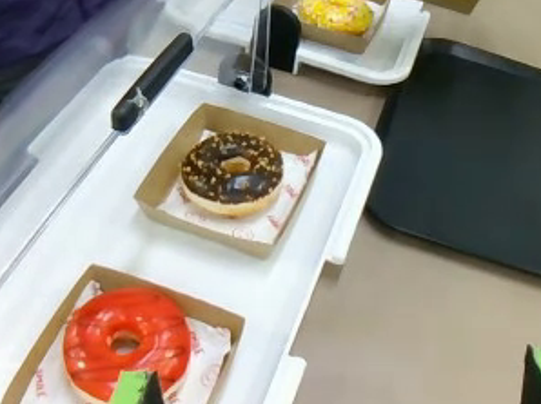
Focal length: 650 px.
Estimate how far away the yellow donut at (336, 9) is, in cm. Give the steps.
Real span ≈ 9.3 cm
Opposite edges: (300, 2), (373, 17)
Span in the image = √((373 − 300)² + (17 − 2)²) = 75 px
Depth = focal length × real span / span in the image = 650 × 9.3 / 75 = 80.6 cm
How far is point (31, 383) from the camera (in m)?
0.435
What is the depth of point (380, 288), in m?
0.555
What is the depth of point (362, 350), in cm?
51.0
